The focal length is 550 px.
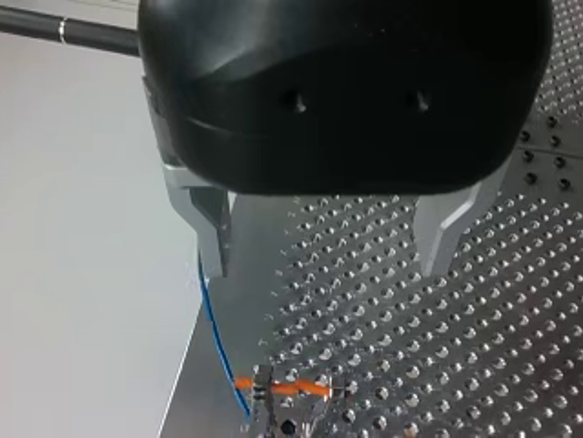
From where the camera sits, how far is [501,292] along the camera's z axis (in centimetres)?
42.4

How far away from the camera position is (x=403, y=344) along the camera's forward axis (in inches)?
15.28

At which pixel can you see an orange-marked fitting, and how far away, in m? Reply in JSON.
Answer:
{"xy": [294, 387], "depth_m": 0.189}

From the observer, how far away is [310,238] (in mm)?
442

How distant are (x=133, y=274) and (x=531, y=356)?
0.964ft

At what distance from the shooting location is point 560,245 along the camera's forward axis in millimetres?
464

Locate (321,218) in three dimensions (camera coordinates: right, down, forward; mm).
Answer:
(25, -1, 458)

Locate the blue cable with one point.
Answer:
[219, 344]

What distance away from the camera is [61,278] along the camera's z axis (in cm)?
40.7

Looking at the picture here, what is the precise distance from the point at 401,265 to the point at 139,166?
0.811ft

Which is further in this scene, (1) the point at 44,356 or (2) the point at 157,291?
(2) the point at 157,291

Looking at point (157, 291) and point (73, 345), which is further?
point (157, 291)

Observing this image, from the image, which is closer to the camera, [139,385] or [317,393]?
[317,393]

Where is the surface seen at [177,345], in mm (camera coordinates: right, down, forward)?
(-78, 87, 377)

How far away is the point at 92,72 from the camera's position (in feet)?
1.953

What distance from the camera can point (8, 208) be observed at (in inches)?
17.63

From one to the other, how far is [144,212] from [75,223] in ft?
0.179

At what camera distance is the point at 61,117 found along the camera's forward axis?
1.763ft

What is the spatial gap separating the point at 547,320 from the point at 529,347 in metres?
0.031
